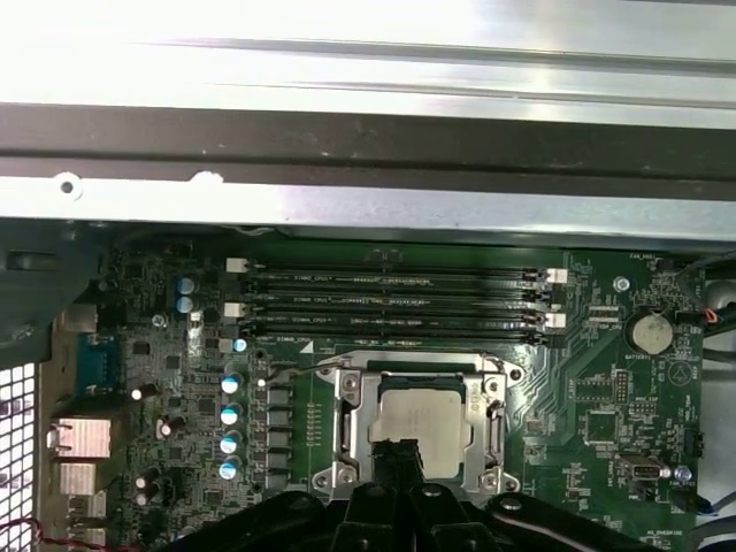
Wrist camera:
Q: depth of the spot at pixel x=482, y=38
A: I'd estimate 246 mm.
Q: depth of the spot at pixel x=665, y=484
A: I'd estimate 228 mm.
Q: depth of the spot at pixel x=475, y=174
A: I'd estimate 75 mm.
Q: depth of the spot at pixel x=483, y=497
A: I'd estimate 219 mm.
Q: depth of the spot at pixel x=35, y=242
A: I'd estimate 142 mm.
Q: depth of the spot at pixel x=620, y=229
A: I'd estimate 76 mm.
